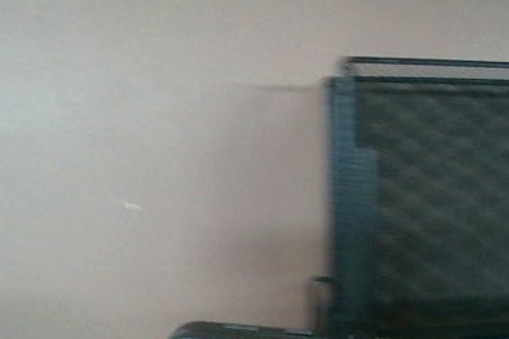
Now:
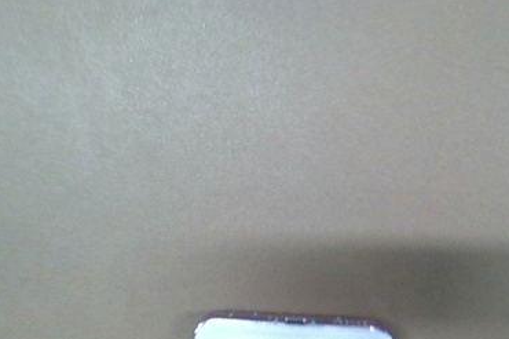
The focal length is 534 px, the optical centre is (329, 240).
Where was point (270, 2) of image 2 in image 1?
out of view
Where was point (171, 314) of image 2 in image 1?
out of view
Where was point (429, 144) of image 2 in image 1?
out of view
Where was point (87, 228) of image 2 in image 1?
out of view
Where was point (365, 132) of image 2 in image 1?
out of view
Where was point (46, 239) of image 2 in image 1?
out of view
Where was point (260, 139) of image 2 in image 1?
out of view
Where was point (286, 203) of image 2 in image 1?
out of view
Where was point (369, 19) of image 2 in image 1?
out of view
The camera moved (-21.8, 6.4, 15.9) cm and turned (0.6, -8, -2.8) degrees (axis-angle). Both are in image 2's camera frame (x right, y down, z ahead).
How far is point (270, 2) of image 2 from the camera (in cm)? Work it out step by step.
Match in image 1: out of view, so can't triangulate
Estimated depth: about 19.9 cm
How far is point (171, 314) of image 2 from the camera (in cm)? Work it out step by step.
Match in image 1: out of view, so can't triangulate
Estimated depth: about 21.3 cm
